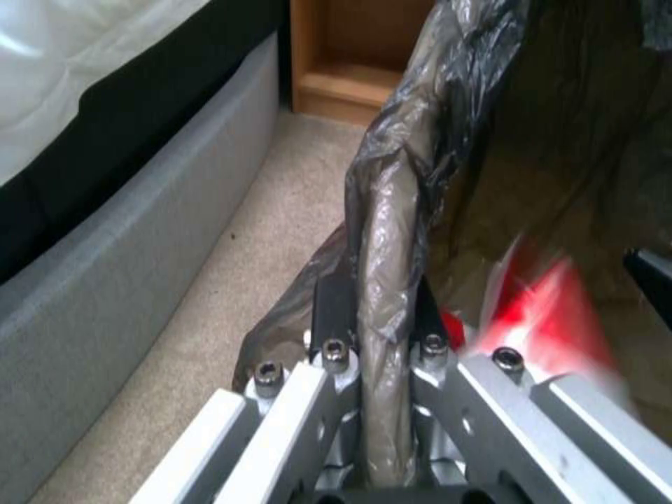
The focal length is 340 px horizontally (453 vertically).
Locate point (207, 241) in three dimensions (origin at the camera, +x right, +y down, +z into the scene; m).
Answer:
(-0.253, -0.019, 0.672)

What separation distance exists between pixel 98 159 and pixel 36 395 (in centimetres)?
23.2

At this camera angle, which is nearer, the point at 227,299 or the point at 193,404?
the point at 193,404

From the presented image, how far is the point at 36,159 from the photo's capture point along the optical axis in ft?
1.274

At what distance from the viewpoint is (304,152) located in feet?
2.944

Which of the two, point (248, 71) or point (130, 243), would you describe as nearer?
point (130, 243)

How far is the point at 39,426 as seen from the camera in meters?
0.415

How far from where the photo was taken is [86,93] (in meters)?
0.416

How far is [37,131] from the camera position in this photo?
1.129 ft

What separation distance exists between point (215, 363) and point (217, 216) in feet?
0.831

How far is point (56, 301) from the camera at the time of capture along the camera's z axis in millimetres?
398

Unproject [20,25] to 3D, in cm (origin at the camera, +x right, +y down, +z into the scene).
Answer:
(-28.0, -15.3, 30.1)

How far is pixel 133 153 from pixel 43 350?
0.236 m

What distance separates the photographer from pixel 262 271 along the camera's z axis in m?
0.646

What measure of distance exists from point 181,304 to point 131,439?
0.630 ft

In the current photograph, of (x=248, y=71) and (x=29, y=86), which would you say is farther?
(x=248, y=71)

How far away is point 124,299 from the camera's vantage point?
0.494m

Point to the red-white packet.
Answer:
(553,316)
